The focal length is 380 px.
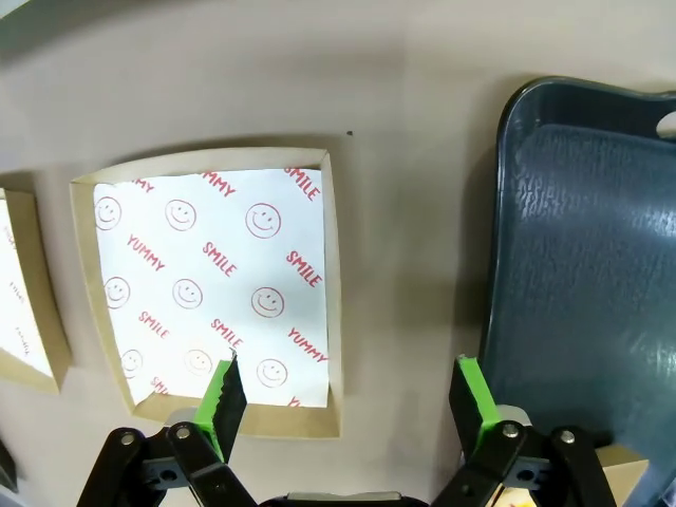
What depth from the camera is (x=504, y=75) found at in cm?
15.4

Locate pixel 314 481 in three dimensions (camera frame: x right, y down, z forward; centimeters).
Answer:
(-1.8, 15.6, 24.3)

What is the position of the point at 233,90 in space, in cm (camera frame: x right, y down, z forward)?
(-5.0, -8.2, 16.6)

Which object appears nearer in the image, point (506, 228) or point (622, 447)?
point (506, 228)

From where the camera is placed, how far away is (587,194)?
6.41 inches

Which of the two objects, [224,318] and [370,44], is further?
[224,318]

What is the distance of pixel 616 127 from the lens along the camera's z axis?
0.147m

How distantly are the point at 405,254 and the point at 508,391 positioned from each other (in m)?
0.104

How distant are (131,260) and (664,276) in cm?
31.3

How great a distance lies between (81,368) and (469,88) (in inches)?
11.98

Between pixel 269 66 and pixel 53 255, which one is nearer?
pixel 269 66

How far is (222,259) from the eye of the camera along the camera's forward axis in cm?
19.1

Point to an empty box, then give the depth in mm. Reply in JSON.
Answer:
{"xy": [212, 286], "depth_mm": 196}

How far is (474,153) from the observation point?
16.7cm

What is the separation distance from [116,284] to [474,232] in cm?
19.5

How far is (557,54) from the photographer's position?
147 millimetres

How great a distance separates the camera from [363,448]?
22.8cm

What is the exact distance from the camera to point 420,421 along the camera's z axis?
8.57 inches
